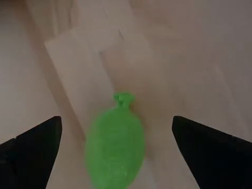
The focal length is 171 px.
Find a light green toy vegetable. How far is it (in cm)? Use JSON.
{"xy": [114, 144], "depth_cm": 13.7}
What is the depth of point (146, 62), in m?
0.16
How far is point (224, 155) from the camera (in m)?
0.07
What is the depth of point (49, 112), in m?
0.18
